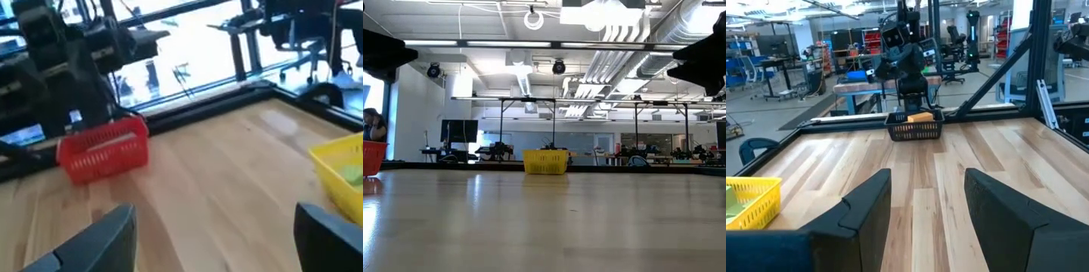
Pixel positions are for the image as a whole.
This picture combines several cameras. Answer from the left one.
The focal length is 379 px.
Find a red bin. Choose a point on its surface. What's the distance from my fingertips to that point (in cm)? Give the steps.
Where the fingertips would meet: at (221, 219), depth ≈ 10.9 cm
Red bin: at (104, 153), depth ≈ 61.5 cm
Forward = object depth - fingertip depth = 61.5 - 10.9 = 50.6 cm
Right of the fingertips ≈ -14.2 cm
Down from the fingertips ≈ -2.0 cm
Total distance = √(forward² + right² + down²) = √(50.6² + (-14.2)² + (-2.0)²) = 52.6 cm
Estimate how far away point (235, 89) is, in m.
0.86
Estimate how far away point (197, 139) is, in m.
0.69
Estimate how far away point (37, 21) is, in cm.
52.4
